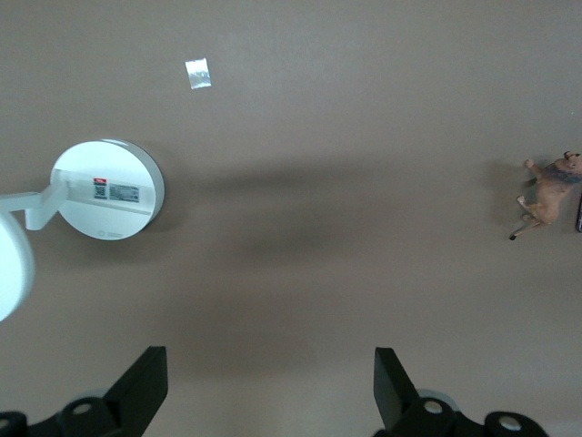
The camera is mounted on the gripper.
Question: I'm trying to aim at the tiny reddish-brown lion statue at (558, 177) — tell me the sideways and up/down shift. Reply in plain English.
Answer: Just 32.3 centimeters right and 9.3 centimeters up.

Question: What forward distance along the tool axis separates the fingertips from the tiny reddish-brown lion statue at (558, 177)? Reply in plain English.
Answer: Looks like 25.9 centimeters.

